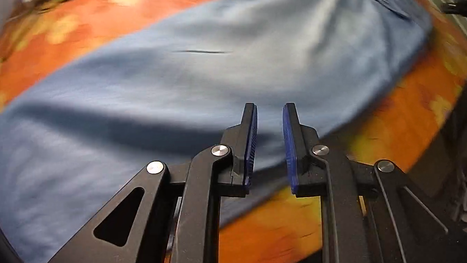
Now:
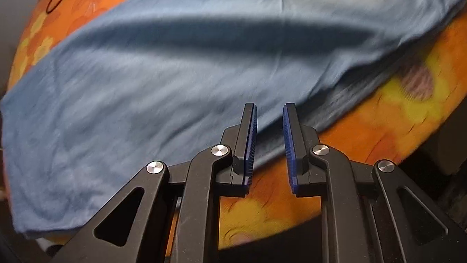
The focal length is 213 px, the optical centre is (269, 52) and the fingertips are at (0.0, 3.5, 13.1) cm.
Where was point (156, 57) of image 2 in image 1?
[76, 142]
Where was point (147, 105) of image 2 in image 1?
[72, 187]
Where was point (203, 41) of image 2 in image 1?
[107, 134]
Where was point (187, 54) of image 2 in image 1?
[97, 144]
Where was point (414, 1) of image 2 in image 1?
[351, 67]
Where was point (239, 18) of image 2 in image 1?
[131, 116]
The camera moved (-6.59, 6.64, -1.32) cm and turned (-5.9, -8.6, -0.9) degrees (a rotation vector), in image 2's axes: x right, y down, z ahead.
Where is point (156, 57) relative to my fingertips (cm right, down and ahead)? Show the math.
Same point in image 1: (76, 142)
Lens distortion: too large to triangulate
Depth by eye ≈ 17.4 cm
Right of the camera ≈ -10.3 cm
Down from the camera ≈ 0.4 cm
Offset = (right, down, depth) - fingertips = (-10.3, 0.4, 17.4) - (0.0, 3.5, 13.1) = (-10.3, -3.1, 4.3) cm
Between the fingers? no
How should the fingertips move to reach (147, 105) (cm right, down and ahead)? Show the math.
Same point in image 1: (72, 187)
Lens distortion: too large to triangulate
Depth by eye ≈ 14.9 cm
Right of the camera ≈ -9.9 cm
Down from the camera ≈ 4.3 cm
Offset = (right, down, depth) - fingertips = (-9.9, 4.3, 14.9) - (0.0, 3.5, 13.1) = (-9.9, 0.8, 1.8) cm
Between the fingers? no
